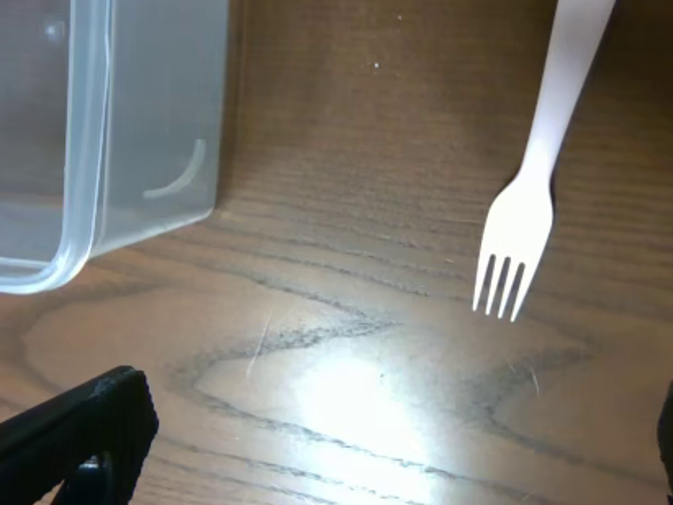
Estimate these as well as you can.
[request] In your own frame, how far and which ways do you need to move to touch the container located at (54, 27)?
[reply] 15.7 centimeters to the left / 5.3 centimeters up / 18.1 centimeters forward
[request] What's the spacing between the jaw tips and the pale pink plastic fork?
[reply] Approximately 13.6 centimeters
